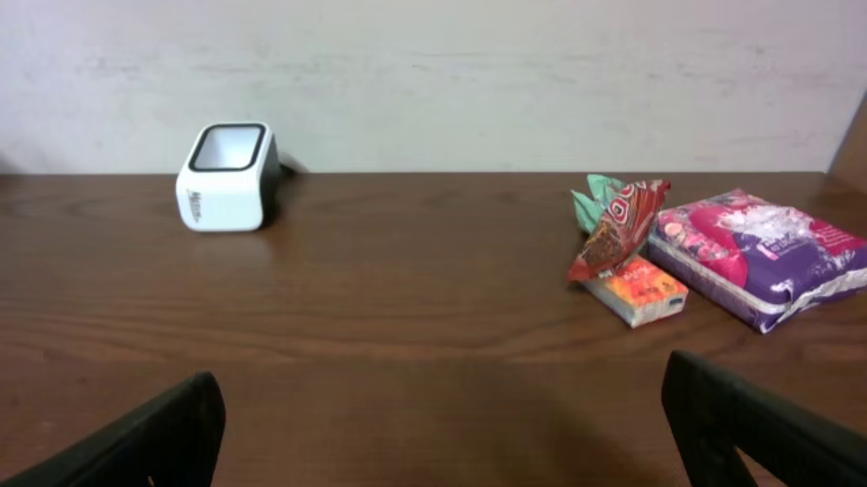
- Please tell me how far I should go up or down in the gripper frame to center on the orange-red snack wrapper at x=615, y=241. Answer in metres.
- 0.081 metres down.
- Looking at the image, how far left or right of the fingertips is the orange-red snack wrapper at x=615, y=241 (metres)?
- 0.153 metres right.
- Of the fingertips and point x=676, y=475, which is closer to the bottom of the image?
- Point x=676, y=475.
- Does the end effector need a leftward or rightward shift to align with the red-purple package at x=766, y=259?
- Right.
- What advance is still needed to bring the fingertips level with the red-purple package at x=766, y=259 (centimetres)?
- ~22.8 centimetres.
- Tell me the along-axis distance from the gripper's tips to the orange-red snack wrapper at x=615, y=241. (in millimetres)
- ~262 millimetres.
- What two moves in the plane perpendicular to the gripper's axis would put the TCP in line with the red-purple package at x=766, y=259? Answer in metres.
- 0.256 metres right, then 0.079 metres down.
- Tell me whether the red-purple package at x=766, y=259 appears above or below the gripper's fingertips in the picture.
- Above.
